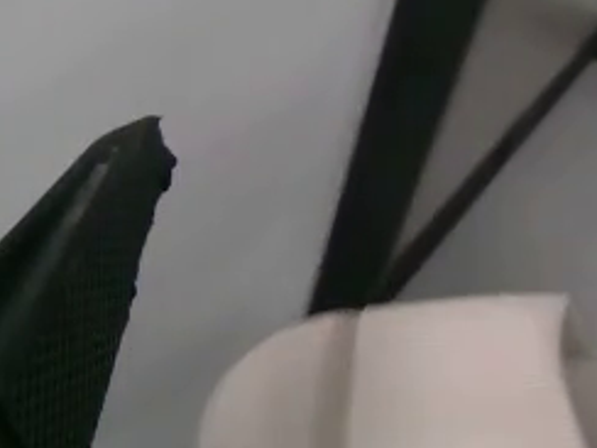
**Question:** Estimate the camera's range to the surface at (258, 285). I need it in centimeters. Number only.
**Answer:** 53.4

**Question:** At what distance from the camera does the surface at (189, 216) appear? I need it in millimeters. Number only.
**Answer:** 421

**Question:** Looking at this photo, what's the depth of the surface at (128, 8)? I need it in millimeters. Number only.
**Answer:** 322

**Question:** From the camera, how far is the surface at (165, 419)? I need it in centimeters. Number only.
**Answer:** 50.3

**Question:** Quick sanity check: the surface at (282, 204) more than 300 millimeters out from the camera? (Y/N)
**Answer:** Y

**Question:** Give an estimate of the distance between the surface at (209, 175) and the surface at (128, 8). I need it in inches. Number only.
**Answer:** 4.7

